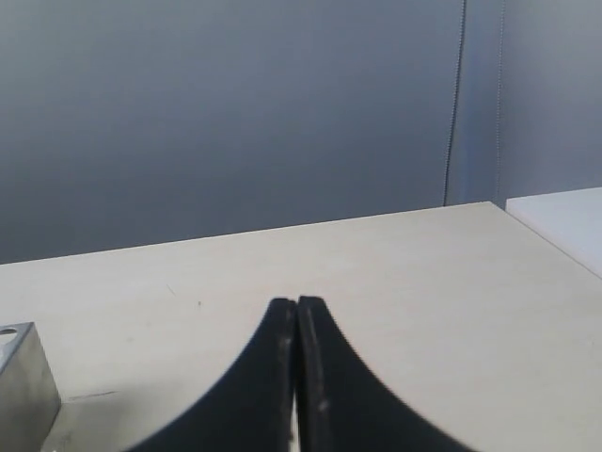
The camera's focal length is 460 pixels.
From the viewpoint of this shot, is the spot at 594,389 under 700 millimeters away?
yes

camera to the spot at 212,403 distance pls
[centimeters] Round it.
That's 7 centimeters.

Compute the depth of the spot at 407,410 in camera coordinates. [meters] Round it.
Maybe 0.07 meters.

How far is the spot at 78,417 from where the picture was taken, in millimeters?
It's 394 millimeters away.

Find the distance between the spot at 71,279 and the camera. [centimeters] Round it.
Roughly 61 centimeters.

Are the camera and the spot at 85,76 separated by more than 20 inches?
yes

